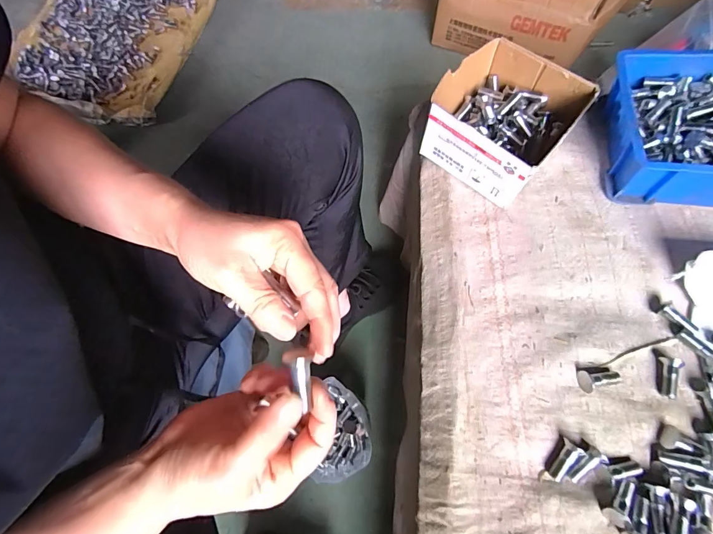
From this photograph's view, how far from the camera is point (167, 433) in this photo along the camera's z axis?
0.817 ft

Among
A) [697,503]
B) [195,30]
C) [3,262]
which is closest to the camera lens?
[3,262]

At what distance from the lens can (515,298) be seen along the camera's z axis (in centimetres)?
41.7

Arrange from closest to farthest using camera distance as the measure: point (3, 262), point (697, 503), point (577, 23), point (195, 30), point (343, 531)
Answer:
point (3, 262), point (697, 503), point (343, 531), point (577, 23), point (195, 30)

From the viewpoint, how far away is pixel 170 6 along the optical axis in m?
1.107

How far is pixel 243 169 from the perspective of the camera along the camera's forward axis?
390 millimetres

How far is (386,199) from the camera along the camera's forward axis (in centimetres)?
69.5

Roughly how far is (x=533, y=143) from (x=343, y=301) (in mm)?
339

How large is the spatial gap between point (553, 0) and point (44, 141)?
0.982 meters

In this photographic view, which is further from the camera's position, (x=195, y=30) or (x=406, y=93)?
(x=195, y=30)

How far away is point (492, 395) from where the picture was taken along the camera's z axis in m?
0.376

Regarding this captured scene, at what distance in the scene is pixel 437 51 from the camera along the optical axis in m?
1.003

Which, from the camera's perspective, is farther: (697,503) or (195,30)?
(195,30)

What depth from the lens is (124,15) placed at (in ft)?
3.577

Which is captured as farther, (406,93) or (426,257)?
(406,93)

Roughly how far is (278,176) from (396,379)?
464mm

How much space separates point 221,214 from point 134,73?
1026 mm

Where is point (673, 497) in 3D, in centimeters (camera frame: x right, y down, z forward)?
(26.1, 18.9, 33.9)

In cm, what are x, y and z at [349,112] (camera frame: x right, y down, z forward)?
(-0.8, -16.4, 40.1)

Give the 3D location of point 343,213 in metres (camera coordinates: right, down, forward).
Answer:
(-0.016, -0.064, 0.458)

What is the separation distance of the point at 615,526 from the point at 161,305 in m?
0.443

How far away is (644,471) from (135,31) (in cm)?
142.9

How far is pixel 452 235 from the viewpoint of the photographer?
1.434 ft
